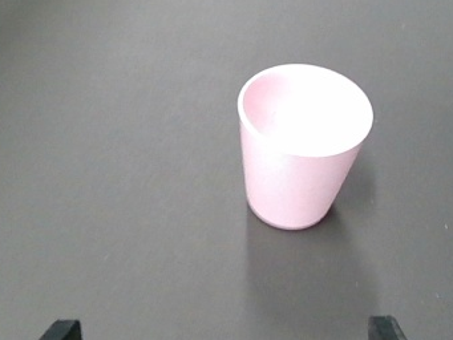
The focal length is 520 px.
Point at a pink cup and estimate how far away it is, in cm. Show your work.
Position in the image: (304, 117)
Edges: (254, 212), (325, 69)
Apparent size = sqrt((325 - 254)^2 + (212 - 69)^2) = 160 px
True size: about 9.9 cm
Depth = focal length * true size / apparent size = 520 * 9.9 / 160 = 32.2 cm
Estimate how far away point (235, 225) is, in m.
0.330
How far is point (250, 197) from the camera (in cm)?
32.7
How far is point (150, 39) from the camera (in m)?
0.457
